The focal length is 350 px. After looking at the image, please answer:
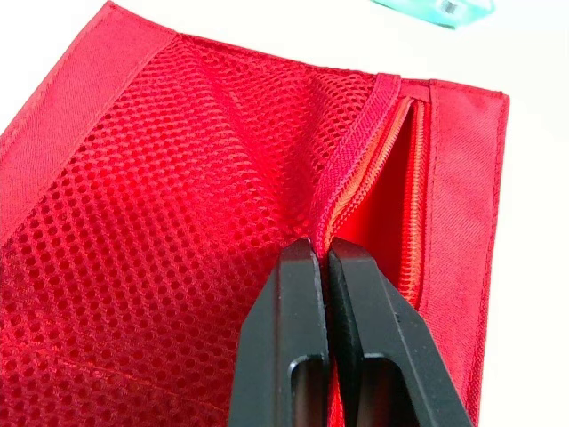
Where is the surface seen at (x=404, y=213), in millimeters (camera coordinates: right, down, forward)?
(37, 0, 110)

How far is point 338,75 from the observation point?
0.427ft

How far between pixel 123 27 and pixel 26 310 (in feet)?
0.410

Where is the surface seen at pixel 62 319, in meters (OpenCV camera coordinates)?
(-0.063, 0.030, 0.098)

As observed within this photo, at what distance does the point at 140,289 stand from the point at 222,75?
3.64 inches

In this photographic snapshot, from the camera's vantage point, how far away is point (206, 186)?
114 mm

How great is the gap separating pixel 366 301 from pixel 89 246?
0.284 ft

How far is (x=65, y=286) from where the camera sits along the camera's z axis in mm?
100

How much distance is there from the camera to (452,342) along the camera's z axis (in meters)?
0.099

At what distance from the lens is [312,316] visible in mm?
62

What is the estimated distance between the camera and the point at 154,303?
0.099m

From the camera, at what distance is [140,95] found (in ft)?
0.436

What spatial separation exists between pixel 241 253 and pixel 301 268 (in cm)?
3.4

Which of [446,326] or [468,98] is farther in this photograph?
[468,98]

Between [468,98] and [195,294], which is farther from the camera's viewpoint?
[468,98]

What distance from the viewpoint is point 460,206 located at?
0.380ft

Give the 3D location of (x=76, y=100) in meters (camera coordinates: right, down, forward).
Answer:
(-0.080, -0.044, 0.133)

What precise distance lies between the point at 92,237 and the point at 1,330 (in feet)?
0.109

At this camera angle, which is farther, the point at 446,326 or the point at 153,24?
the point at 153,24

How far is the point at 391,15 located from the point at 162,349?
271 millimetres

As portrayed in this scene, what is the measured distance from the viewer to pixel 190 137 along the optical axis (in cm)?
12.3
